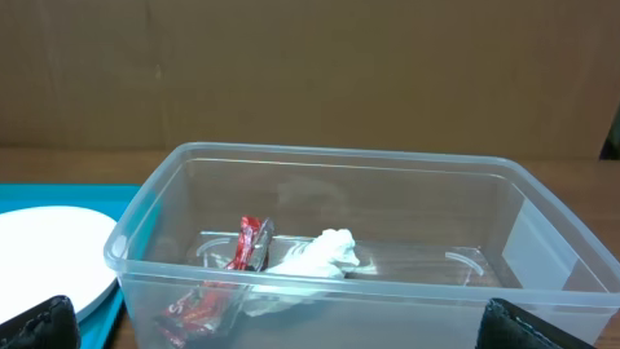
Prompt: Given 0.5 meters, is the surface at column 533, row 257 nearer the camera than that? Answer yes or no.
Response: yes

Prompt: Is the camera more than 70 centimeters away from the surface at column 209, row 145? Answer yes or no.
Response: no

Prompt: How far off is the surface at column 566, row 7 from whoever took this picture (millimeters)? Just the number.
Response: 581

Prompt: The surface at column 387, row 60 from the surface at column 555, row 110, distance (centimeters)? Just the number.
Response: 27.1

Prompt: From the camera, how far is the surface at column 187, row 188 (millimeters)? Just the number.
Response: 394

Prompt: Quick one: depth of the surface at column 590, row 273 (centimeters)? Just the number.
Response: 28.3

